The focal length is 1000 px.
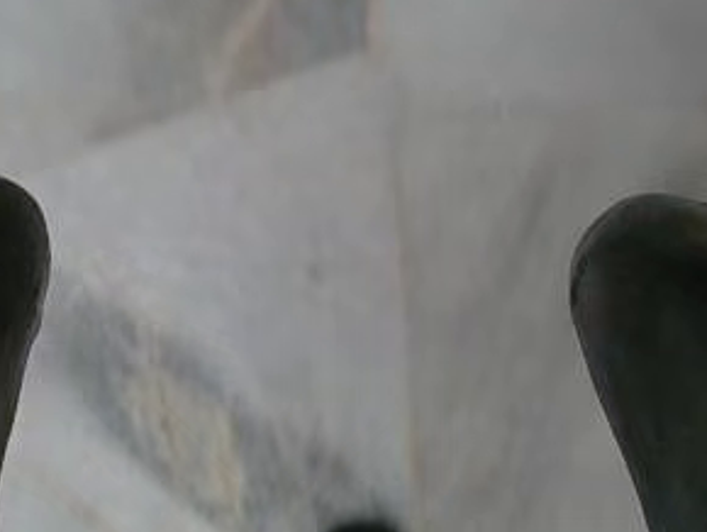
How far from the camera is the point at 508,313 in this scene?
2.149 ft

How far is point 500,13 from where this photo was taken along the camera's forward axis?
2.224 ft

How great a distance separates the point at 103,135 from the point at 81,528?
255mm

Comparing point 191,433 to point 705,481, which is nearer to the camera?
point 705,481

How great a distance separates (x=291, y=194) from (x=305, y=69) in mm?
86

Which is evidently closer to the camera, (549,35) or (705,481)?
(705,481)

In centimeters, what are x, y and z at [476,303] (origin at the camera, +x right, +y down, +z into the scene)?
(7.8, 2.4, 65.4)

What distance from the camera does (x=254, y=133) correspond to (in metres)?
0.655

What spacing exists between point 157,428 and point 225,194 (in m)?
0.158

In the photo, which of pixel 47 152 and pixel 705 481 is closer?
pixel 705 481

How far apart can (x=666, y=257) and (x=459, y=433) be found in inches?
22.21

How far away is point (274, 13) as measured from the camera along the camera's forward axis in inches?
26.19

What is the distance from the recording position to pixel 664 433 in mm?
89

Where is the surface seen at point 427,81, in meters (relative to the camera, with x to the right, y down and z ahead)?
(0.049, -0.124, 0.668)

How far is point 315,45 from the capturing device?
66.5cm

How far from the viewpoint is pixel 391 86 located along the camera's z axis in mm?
665

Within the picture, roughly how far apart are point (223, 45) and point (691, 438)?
24.02 inches

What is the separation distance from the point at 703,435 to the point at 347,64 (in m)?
0.603

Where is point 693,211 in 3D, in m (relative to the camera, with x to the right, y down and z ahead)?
(0.032, -0.005, 0.099)

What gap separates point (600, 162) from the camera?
2.202 ft

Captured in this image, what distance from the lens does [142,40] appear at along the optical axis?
65.7cm
